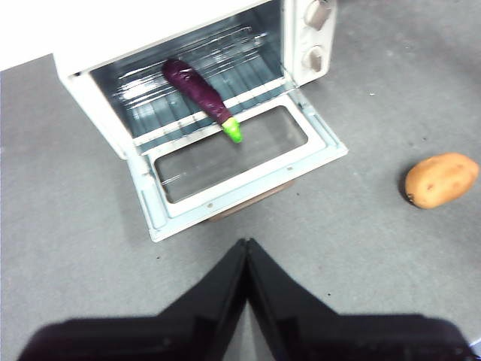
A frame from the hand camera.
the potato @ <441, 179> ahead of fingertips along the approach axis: 301 mm
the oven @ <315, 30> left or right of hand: right
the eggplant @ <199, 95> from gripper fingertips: 374 mm
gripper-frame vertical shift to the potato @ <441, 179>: 78 mm down
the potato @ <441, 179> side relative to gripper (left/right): right
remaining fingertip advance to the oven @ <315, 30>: 417 mm
